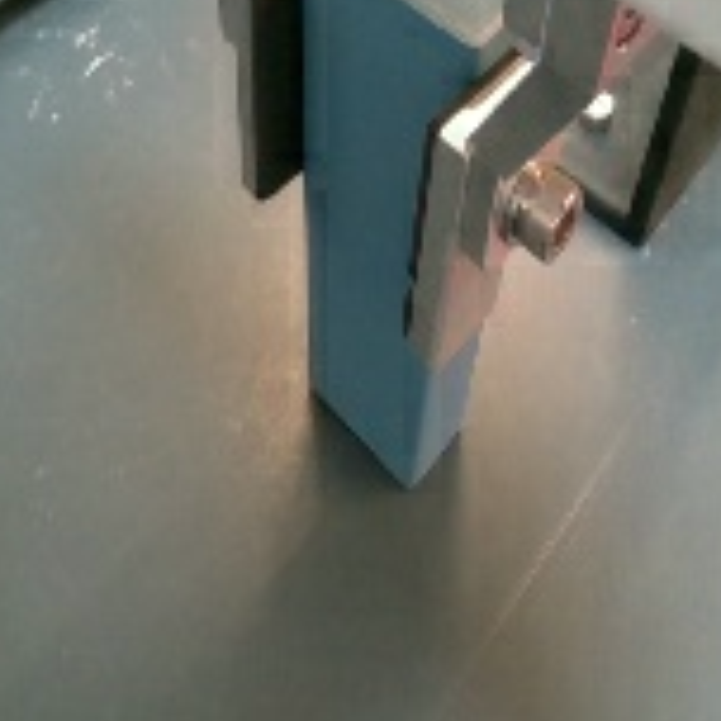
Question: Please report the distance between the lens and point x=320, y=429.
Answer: 0.201 meters

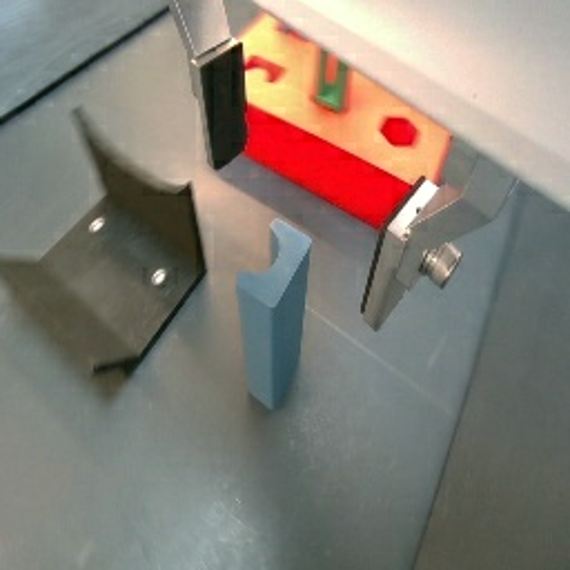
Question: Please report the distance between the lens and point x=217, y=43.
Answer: 0.124 meters

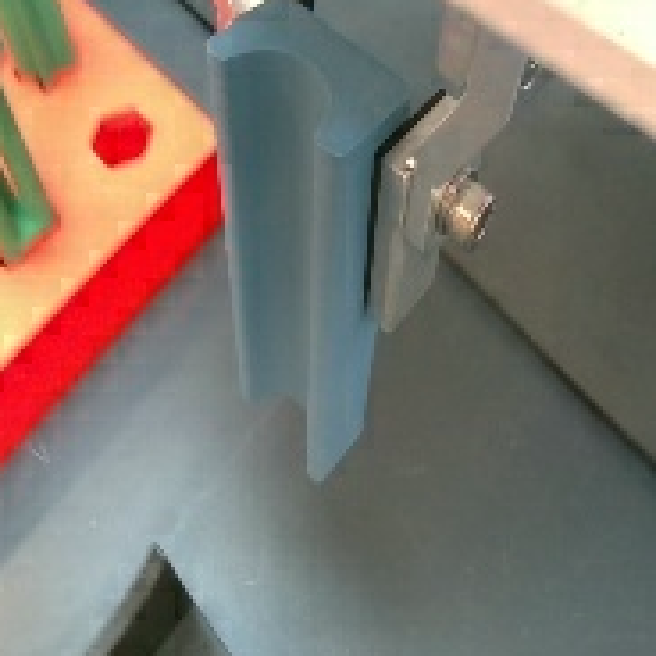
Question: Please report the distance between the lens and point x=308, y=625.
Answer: 0.265 meters

